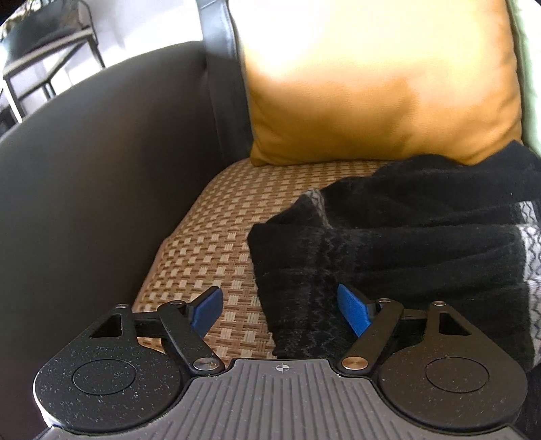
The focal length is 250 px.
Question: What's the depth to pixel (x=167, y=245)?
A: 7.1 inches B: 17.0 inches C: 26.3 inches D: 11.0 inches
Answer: D

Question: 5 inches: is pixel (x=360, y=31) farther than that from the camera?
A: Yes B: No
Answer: A

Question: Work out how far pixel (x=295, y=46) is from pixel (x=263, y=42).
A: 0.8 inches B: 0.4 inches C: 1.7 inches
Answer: C

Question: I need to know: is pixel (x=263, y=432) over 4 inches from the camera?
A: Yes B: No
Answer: B

